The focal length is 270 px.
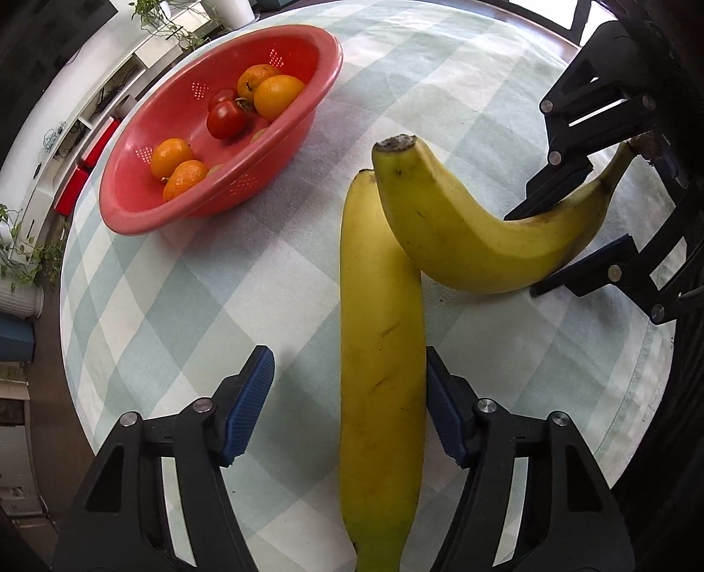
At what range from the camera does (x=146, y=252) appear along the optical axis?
0.16 m

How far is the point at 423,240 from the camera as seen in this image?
0.240 feet

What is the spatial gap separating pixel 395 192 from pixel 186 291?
13.4cm

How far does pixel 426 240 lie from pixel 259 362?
74mm

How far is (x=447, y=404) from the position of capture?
0.07m

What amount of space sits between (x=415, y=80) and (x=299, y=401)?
0.702 feet

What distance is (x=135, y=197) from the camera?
0.431 feet

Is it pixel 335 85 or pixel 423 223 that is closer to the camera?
pixel 423 223

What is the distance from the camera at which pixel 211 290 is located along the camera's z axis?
0.457 feet

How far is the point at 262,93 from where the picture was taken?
0.431ft

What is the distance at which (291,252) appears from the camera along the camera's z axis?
13.5cm

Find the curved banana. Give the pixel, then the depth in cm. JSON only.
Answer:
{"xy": [474, 229], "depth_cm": 7.1}

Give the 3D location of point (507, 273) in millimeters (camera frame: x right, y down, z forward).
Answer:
(58, -3, 83)

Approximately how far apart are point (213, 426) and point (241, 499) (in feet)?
0.29

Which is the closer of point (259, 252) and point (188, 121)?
point (259, 252)

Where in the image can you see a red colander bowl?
(258, 163)

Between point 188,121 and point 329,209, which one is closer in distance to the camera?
point 329,209

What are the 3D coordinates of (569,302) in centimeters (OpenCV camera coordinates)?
(11.3, 1.1, 10.0)

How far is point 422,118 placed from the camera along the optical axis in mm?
140
